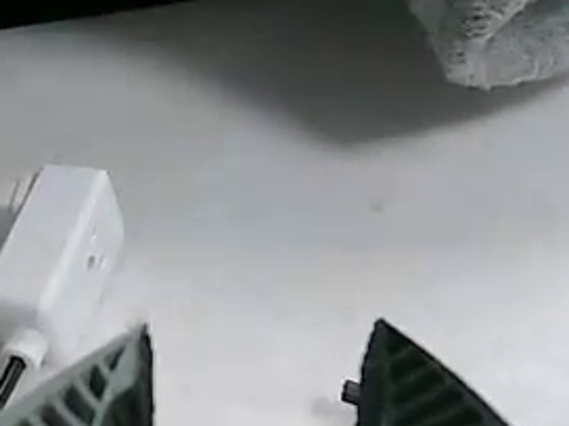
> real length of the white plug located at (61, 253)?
5.2 centimetres
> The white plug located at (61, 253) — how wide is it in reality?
2.7 centimetres
